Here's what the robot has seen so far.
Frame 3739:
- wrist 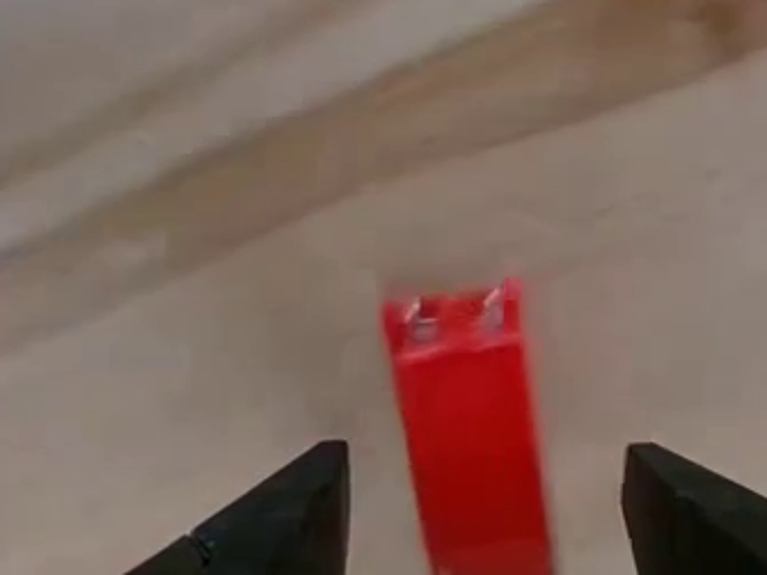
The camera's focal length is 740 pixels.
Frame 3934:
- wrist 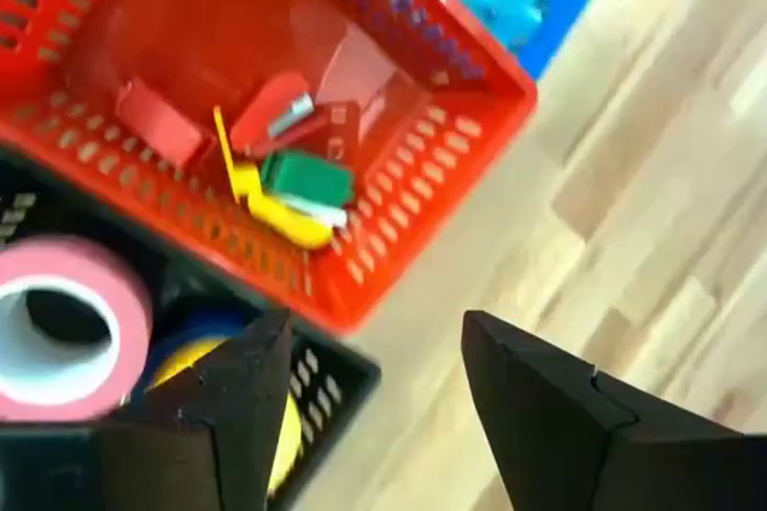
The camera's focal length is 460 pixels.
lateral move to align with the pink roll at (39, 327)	5.3 in left
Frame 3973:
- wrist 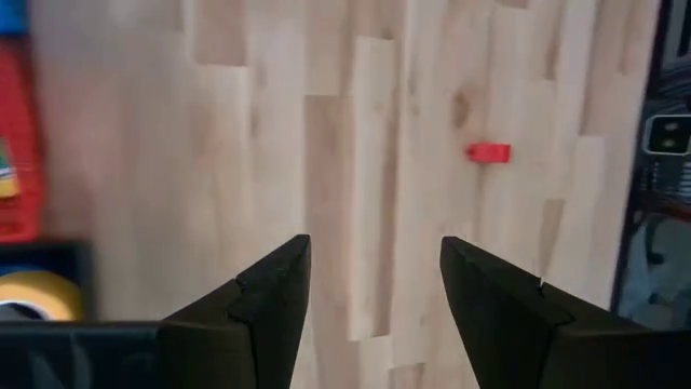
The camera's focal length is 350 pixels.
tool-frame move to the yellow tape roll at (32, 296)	7.7 in left, 2.7 in down and 2.9 in forward
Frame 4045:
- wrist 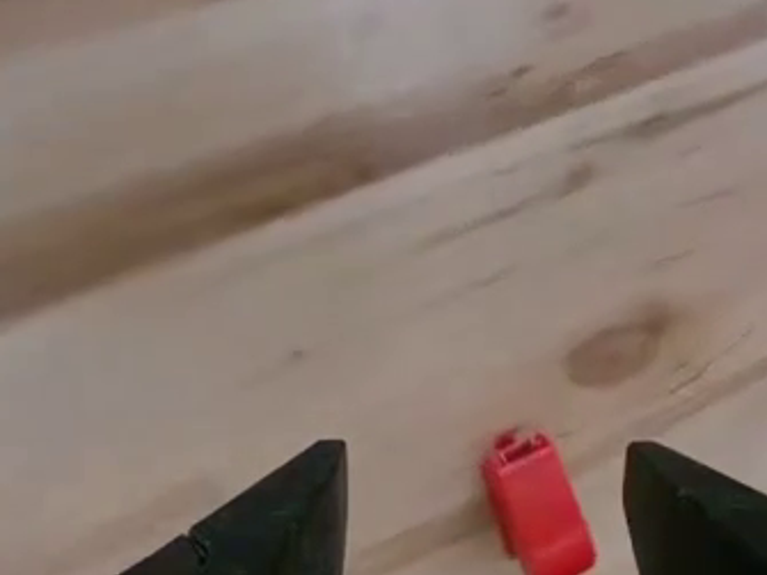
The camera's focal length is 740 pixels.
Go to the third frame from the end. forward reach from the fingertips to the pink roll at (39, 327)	2.8 in
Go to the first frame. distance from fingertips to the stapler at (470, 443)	0.6 in
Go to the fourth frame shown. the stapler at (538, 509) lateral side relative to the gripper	right
